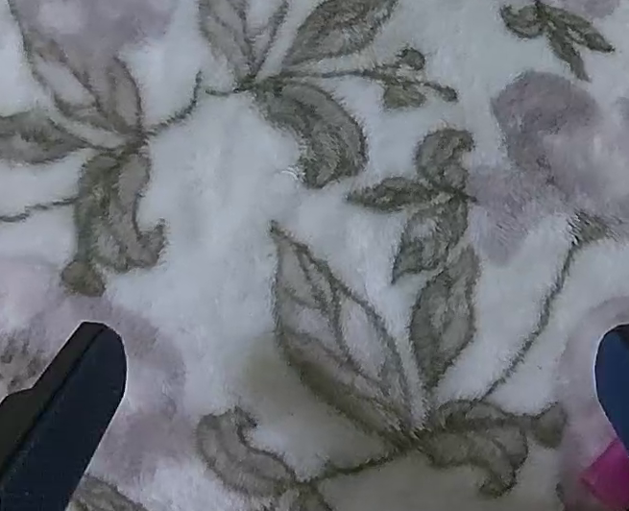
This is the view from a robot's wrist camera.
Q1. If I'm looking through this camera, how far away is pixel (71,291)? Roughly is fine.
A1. Around 15 cm.

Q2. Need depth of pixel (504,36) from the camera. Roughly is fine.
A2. Around 16 cm.

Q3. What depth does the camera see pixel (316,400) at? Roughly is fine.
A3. Around 15 cm.

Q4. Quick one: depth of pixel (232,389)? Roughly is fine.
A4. Around 15 cm.

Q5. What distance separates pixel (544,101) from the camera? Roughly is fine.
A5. Around 16 cm.

